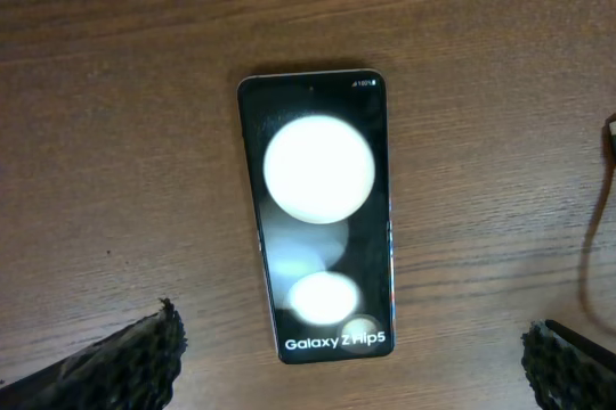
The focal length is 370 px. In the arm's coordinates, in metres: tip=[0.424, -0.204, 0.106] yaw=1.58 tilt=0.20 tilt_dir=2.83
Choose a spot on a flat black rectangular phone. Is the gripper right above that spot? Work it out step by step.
Flat black rectangular phone: pixel (316, 216)
Spot straight below the gripper: (347, 216)
Gap right in the image ≈ -0.017 m
Gap up in the image ≈ 0.000 m
Image right, in the arm's axes = (cos(yaw), sin(yaw)) = (cos(1.58), sin(1.58)) = (-0.009, 1.000)
Image up, in the arm's axes = (-sin(yaw), cos(yaw)) = (-1.000, -0.009)
Move = gap right × image right + gap up × image up = -0.017 × (-0.009, 1.000) + 0.000 × (-1.000, -0.009) = (0.000, -0.017) m
New position = tip + move = (0.424, -0.204) + (0.000, -0.017) = (0.424, -0.221) m
Length of the move = √(0.000² + (-0.017)²) = 0.017 m
Lined up (within 0.02 m)? 0.017 < 0.02, so yes
